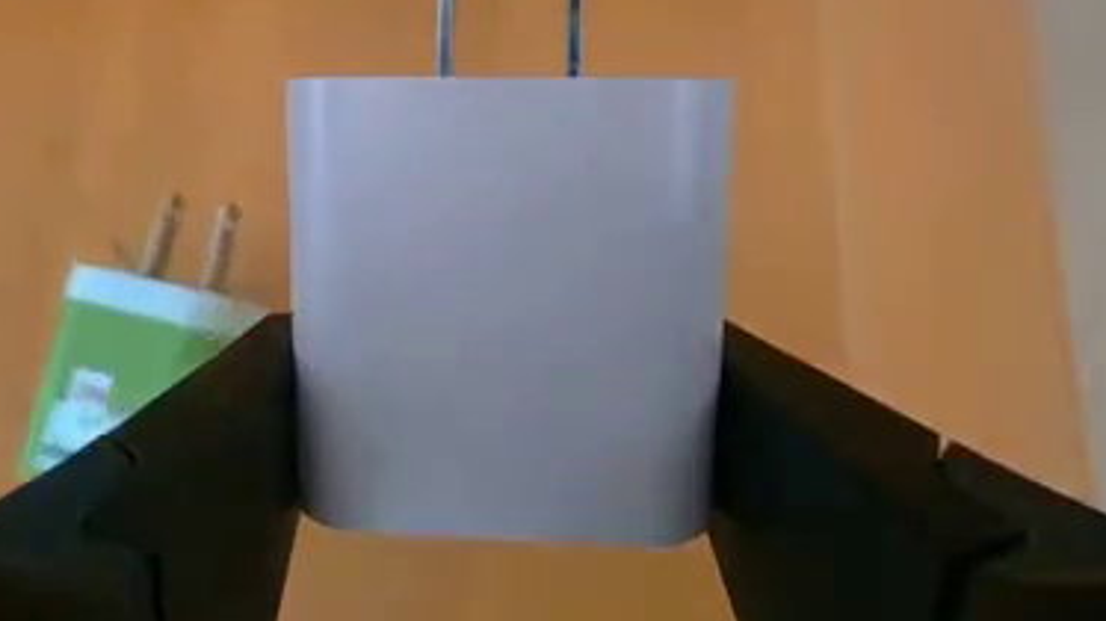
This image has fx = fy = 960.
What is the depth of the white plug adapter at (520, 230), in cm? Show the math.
Real size ≈ 3.9 cm
Opposite edges: (291, 230), (725, 230)
Size in pixels = 725 − 291 = 434 px
Distance = focal length × real size ÷ size in pixels = 960 × 3.9 ÷ 434 = 8.6 cm
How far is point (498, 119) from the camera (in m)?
0.09
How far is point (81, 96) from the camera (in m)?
0.21
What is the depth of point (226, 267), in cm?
19.6
